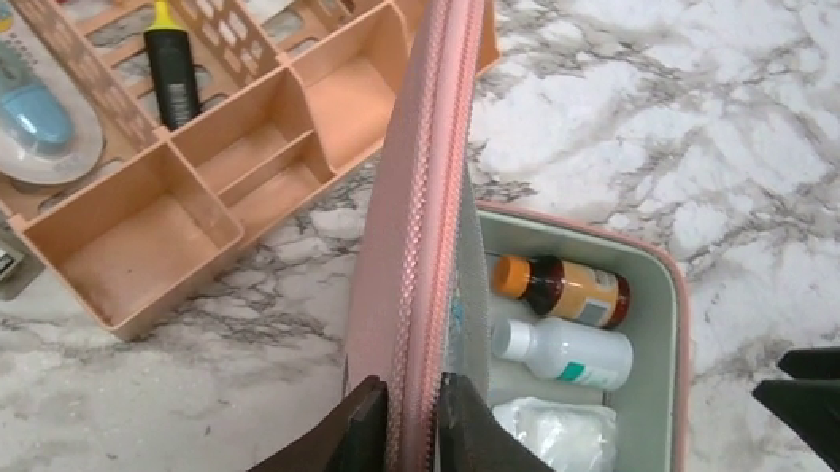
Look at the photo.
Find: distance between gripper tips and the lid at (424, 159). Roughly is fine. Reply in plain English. Around 0.05 metres, I'd say.
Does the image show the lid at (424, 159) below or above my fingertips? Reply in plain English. The lid at (424, 159) appears above the fingertips in the image.
